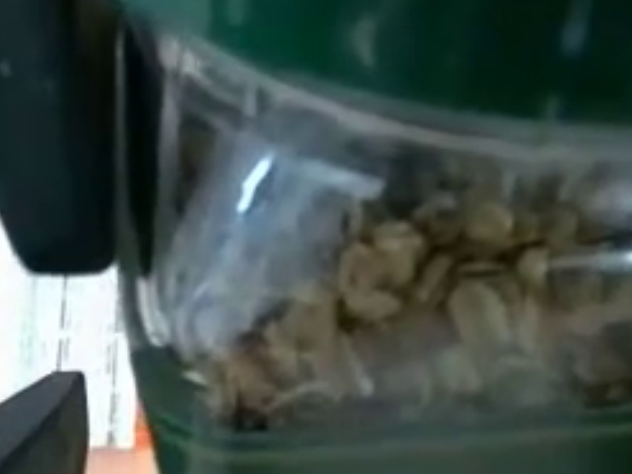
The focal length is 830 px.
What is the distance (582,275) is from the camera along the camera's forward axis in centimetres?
5.0

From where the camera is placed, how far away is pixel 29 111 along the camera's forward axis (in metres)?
0.037

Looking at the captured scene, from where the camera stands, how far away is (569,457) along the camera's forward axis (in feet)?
0.179

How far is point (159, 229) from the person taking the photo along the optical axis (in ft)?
0.150

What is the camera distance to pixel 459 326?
4.9cm

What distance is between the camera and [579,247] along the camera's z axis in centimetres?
5.0

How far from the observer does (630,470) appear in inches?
2.22

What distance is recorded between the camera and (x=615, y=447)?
5.4 cm
